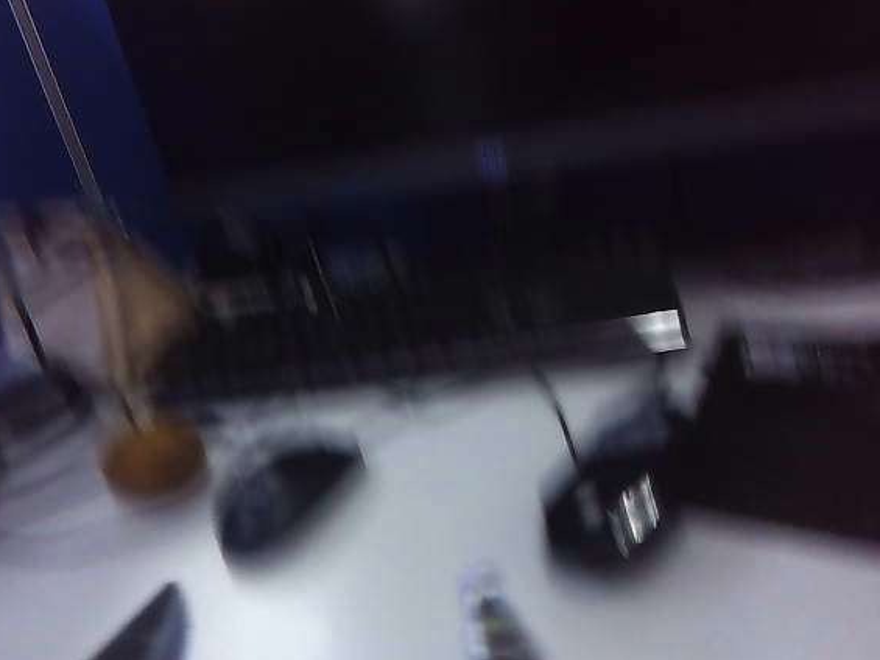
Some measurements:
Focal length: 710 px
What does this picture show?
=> A dim, motion-blurred view of a white surface with several dark objects and a small orange-brown object on it, against a dark background with blue at the upper left.
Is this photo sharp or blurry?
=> Very blurry, from motion
How far into the scene is the point seen at <608, 497>, counting from the camera?
=> approx. 34.7 centimetres
Test item: indicate whether the point seen at <151, 453> is located left or right of the gripper.
=> left
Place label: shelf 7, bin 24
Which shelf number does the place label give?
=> Shelf 7
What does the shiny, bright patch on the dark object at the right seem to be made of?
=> It seems to be metal or glossy plastic, though the blur makes it hard to be sure.
If the hand keeps moving straight where it points, how far until the fingertips are level with the point seen at <151, 453>?
=> approx. 29.3 centimetres
